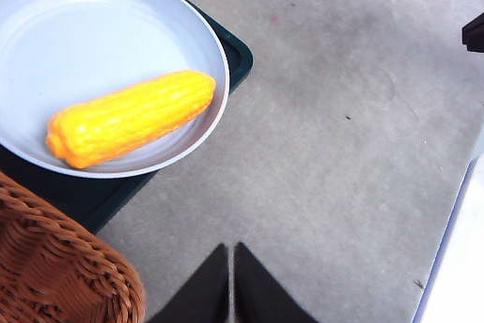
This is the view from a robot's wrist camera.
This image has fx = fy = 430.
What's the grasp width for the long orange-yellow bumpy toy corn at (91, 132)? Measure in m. 0.045 meters
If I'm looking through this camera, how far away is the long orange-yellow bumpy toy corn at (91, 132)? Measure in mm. 299 millimeters
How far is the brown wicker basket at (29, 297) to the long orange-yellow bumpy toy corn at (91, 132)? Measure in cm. 11.3 centimeters
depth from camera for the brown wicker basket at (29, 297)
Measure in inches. 10.6 inches
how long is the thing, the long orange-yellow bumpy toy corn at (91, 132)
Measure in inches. 5.3 inches
